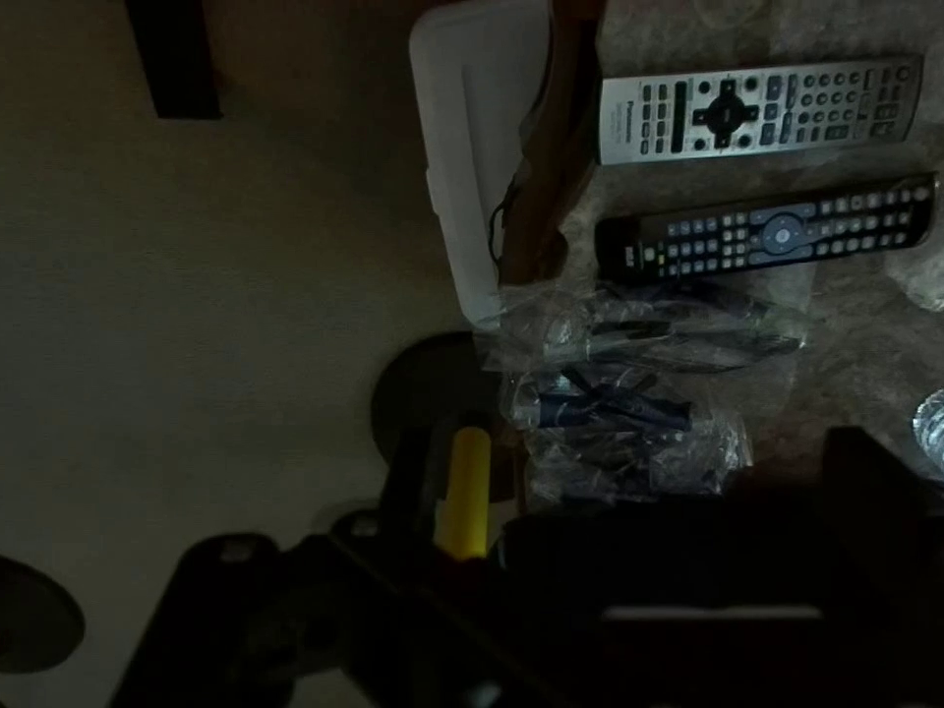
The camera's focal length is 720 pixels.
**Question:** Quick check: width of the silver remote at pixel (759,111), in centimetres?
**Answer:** 4.9

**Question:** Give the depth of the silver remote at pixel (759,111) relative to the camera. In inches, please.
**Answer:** 16.6

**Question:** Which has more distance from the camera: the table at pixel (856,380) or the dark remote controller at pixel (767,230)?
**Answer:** table

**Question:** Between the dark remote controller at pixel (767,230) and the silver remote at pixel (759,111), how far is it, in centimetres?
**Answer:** 7.5

